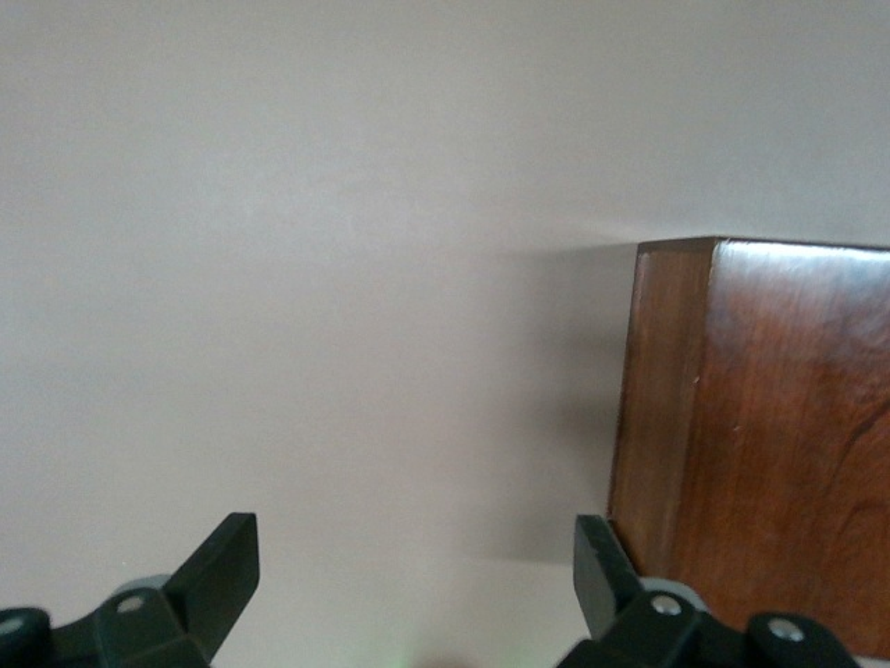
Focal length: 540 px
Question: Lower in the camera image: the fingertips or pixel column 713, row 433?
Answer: the fingertips

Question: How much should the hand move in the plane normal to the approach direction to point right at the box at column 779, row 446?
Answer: right by 10.9 inches / down by 1.9 inches

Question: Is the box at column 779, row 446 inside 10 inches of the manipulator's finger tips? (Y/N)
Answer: N

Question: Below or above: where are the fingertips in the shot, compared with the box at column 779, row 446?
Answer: below

